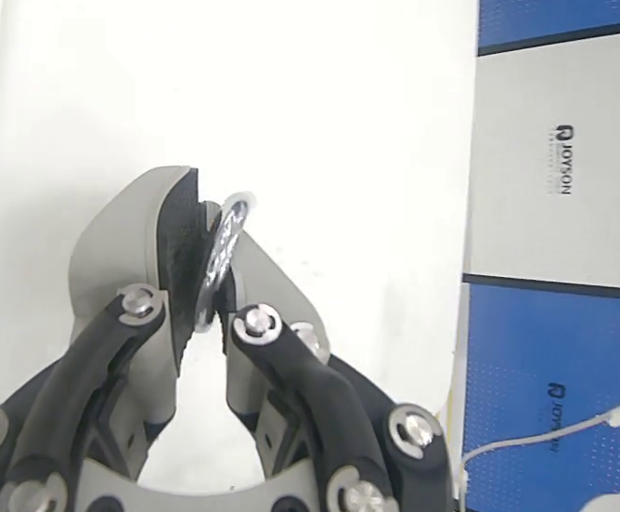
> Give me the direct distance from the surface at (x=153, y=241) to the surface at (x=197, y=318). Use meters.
Roughly 0.024 meters.
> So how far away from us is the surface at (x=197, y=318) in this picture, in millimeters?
Roughly 104 millimeters.
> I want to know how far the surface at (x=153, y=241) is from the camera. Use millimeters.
Roughly 89 millimeters.
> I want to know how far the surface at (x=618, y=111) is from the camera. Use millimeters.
Roughly 2594 millimeters.
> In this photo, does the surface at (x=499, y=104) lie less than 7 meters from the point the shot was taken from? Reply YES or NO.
YES.
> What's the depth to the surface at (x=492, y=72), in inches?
Roughly 113.4 inches.
